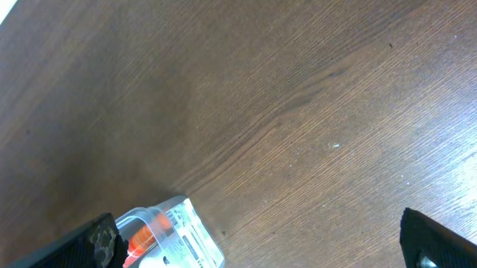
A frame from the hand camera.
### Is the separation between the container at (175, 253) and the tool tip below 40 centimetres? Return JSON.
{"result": true}

